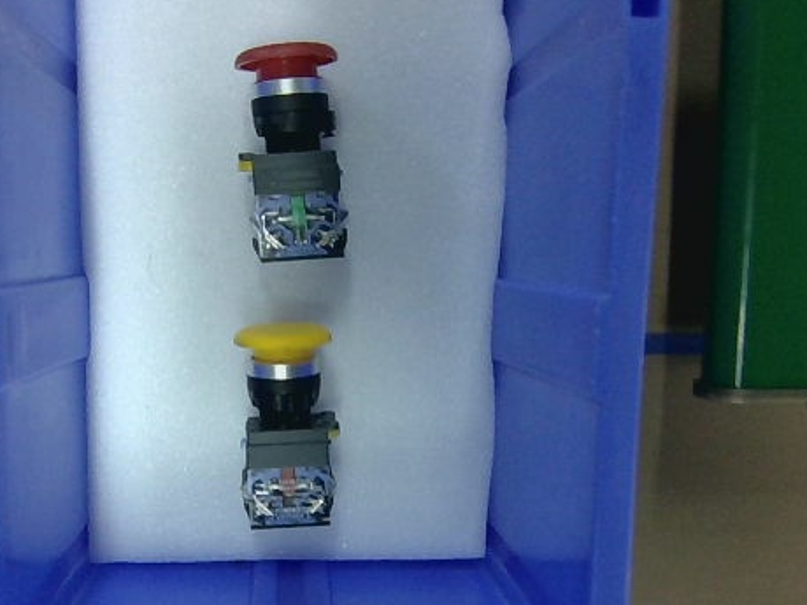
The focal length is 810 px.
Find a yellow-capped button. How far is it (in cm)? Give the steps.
Pixel: (276, 341)
Edge pixels: (235, 343), (327, 343)
Span in the image = 327 − 235 = 92 px
Real span ≈ 3.4 cm
Distance from the camera = focal length × real span ÷ span in the image = 810 × 3.4 ÷ 92 = 29.9 cm
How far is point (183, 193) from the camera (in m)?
0.309
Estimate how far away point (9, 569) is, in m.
0.242
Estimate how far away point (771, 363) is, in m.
0.286
